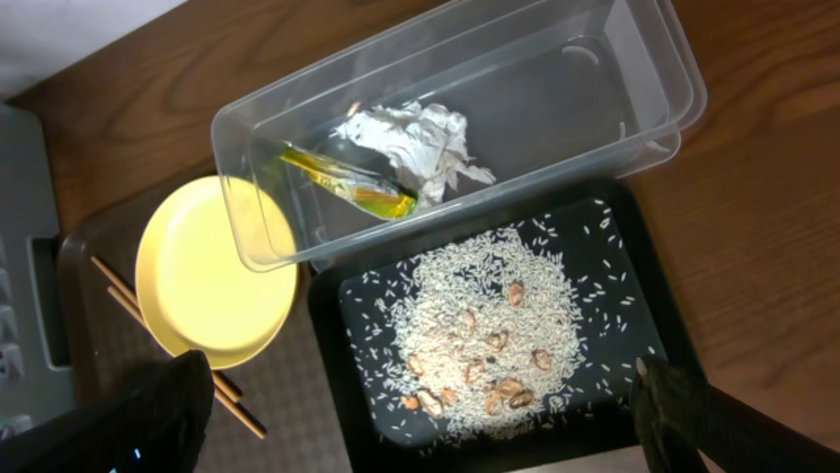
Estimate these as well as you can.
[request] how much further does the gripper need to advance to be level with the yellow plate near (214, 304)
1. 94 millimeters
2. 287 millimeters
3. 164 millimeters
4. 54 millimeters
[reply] 2.
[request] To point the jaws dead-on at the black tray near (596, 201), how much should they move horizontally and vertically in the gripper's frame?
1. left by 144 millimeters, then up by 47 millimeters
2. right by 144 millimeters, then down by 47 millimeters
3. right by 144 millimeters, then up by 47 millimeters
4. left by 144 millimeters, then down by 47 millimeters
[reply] 2.
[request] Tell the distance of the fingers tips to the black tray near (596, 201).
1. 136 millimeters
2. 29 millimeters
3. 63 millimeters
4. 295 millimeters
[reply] 4.
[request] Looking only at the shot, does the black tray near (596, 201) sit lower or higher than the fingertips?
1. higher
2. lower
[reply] 1.
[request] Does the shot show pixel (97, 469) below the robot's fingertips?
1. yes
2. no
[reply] 1.
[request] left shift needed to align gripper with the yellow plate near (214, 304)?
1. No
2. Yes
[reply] 2.
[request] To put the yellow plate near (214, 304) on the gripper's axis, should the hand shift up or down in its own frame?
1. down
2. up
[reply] 1.
